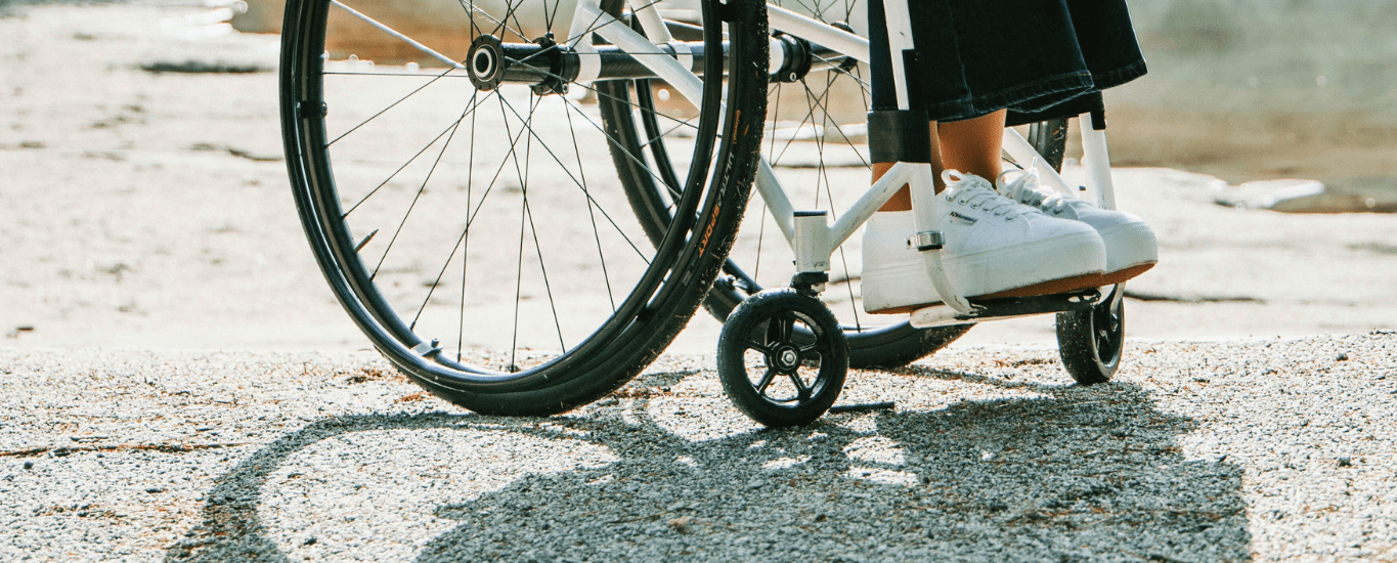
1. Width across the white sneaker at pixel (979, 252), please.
11 cm
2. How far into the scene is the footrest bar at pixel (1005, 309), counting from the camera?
149 cm
